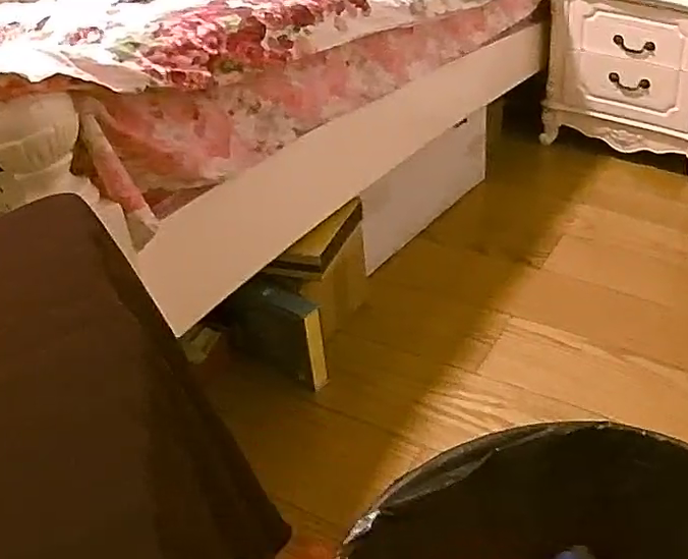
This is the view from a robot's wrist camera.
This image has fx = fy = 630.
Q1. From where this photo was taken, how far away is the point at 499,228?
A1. 57.3 in

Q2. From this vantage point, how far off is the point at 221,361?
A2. 42.4 in

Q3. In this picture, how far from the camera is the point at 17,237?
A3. 13.1 in

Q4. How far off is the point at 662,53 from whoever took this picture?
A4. 60.7 in

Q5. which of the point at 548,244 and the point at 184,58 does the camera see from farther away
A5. the point at 548,244

